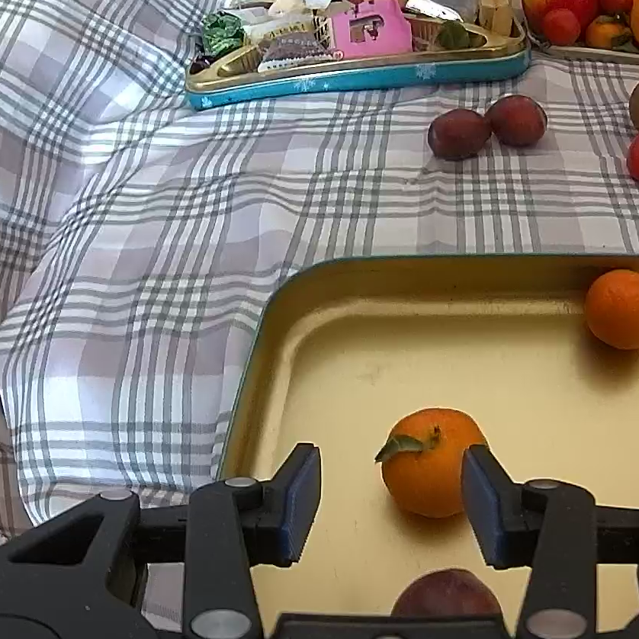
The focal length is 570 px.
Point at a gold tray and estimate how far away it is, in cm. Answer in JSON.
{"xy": [356, 354], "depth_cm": 27.3}
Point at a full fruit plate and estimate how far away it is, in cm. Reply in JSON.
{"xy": [623, 55], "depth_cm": 43.9}
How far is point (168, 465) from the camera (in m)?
0.268
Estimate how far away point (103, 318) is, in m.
0.308
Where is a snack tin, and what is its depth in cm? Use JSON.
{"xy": [356, 72], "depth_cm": 42.8}
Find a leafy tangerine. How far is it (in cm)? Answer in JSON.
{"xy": [430, 463], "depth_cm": 20.3}
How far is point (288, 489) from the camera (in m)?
0.113
